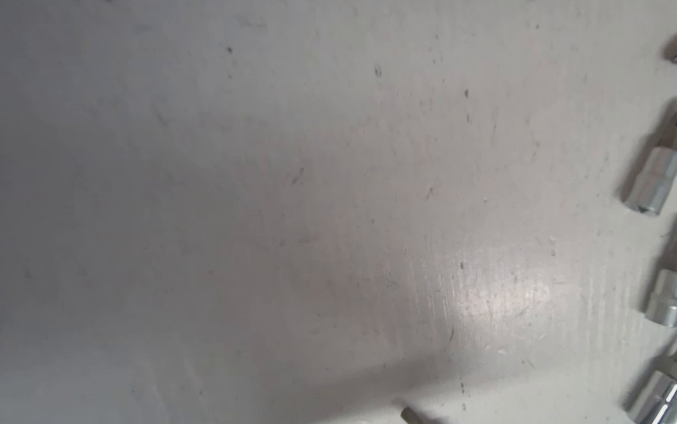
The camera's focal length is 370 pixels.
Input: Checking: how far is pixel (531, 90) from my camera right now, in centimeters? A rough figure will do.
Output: Roughly 10 centimeters
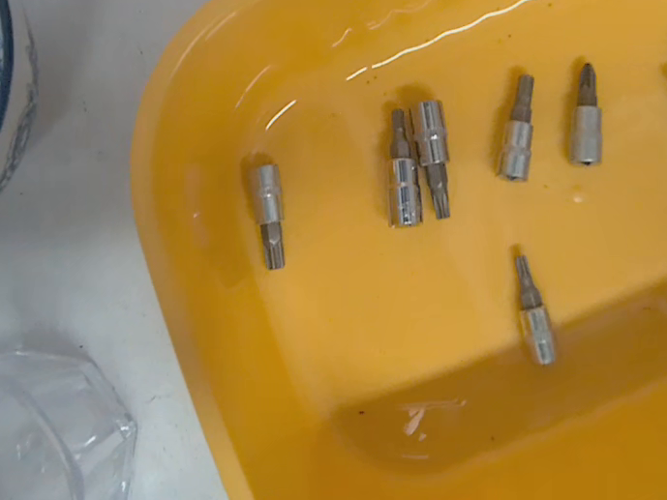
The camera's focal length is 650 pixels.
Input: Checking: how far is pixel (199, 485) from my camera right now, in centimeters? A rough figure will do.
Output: Roughly 23 centimeters
